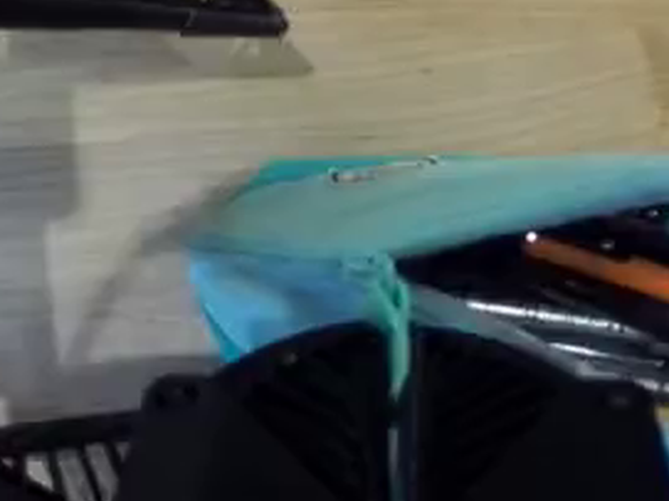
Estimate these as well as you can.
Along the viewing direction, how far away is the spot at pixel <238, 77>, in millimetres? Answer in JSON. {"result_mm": 315}
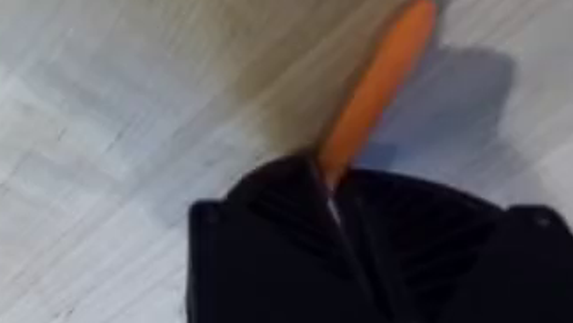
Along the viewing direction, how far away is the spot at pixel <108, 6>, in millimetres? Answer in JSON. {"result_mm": 169}
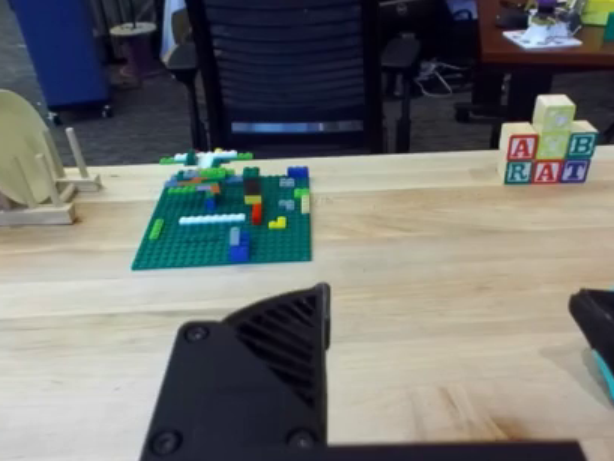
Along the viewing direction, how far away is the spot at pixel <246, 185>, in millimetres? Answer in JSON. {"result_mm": 567}
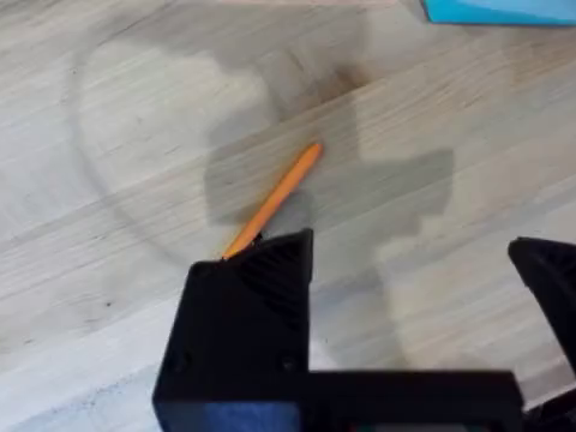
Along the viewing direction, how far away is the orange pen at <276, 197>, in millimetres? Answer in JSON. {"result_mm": 320}
